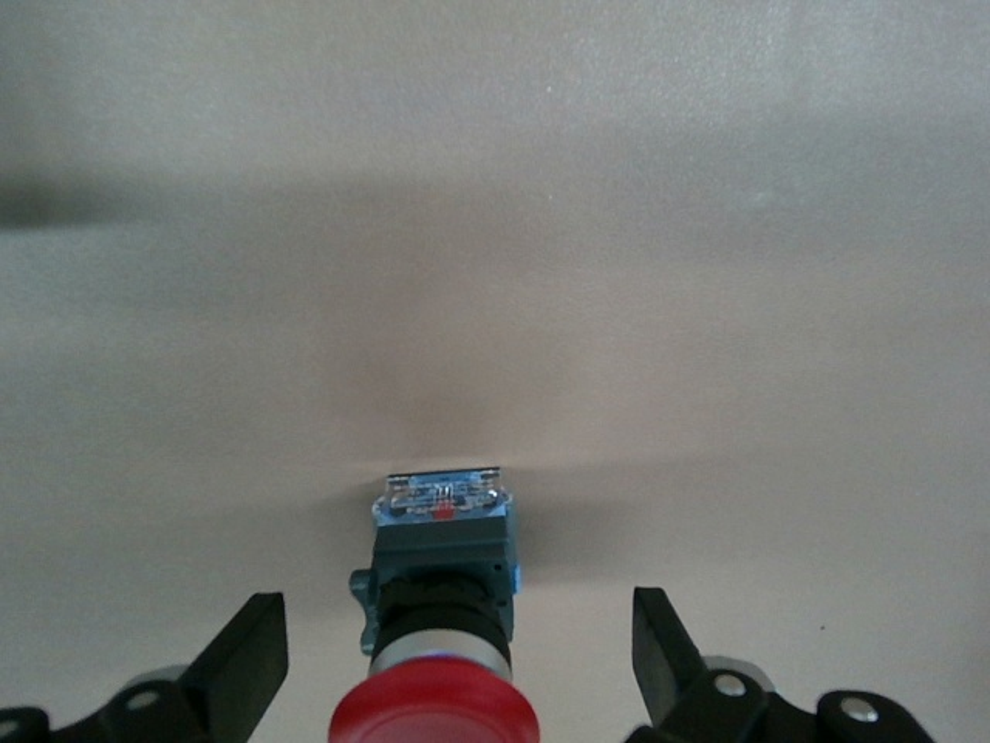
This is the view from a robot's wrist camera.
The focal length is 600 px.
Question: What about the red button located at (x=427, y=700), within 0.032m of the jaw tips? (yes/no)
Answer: No

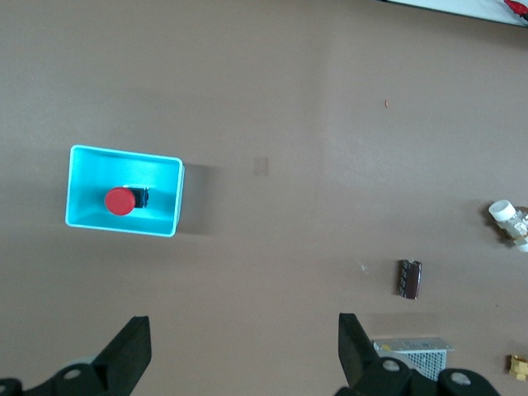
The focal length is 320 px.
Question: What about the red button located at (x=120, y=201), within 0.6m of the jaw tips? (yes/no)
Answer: Yes

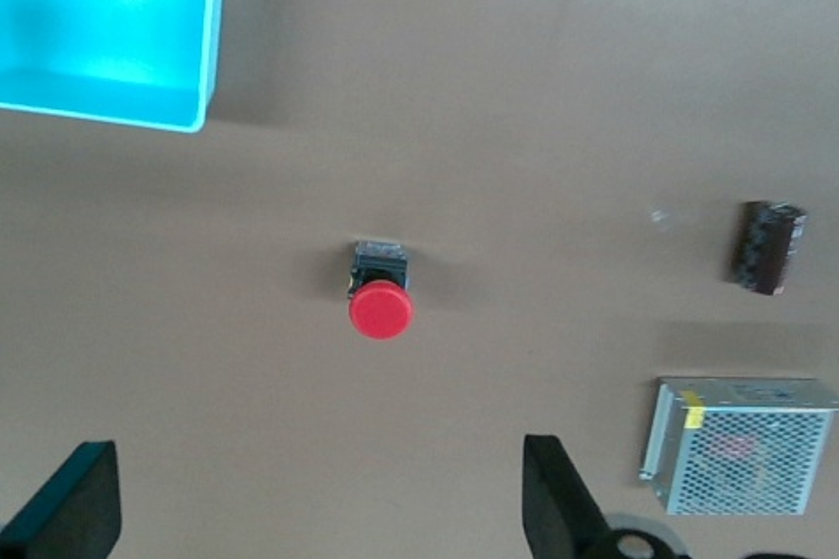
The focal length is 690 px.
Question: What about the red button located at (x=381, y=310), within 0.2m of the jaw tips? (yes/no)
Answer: No

